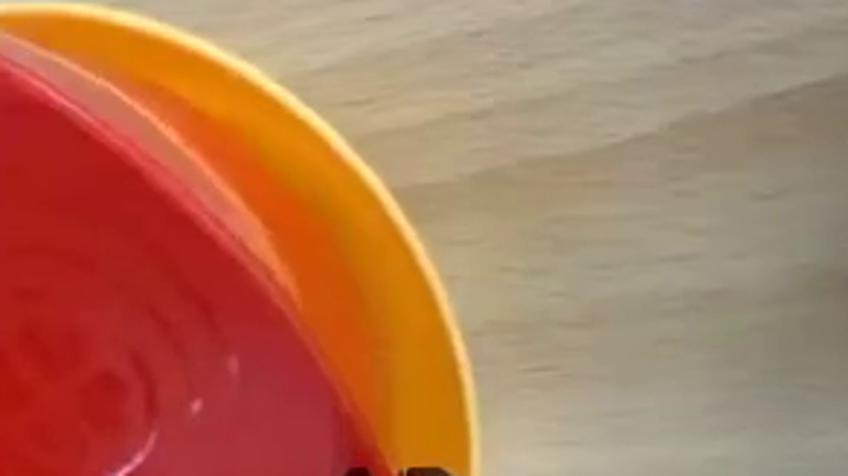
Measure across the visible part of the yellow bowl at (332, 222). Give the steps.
Real span ~ 9.8 cm
Edges: (75, 2), (476, 411)
Span in pixels = sqrt((476 - 75)**2 + (411 - 2)**2) = 573 px
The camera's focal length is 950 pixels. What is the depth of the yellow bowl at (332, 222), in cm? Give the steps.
Distance from the camera = focal length * real span / span in pixels = 950 * 9.8 / 573 = 16.2 cm
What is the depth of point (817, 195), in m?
0.148
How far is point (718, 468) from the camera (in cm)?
16.4
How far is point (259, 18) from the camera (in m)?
0.158
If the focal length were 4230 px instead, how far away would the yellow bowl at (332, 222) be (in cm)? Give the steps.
Distance from the camera = focal length * real span / span in pixels = 4230 * 9.8 / 573 = 72.3 cm
